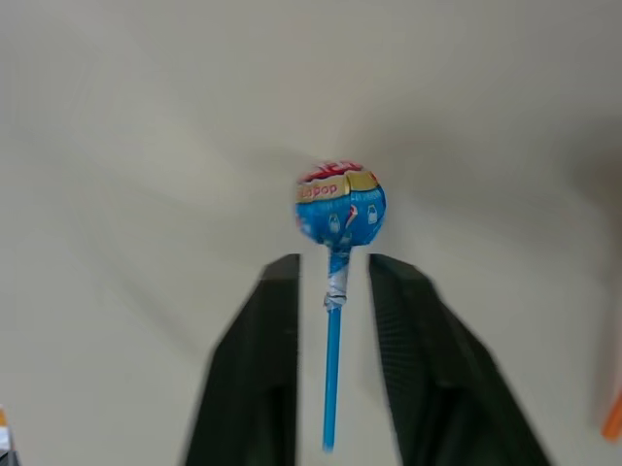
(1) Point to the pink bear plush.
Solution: I can't answer that: there isn't a pink bear plush in the photo.
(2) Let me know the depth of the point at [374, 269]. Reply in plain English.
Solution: In this image, the depth of the point at [374, 269] is roughly 0.096m.
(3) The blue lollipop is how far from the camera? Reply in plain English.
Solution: In this image, the depth of the blue lollipop is roughly 0.100m.
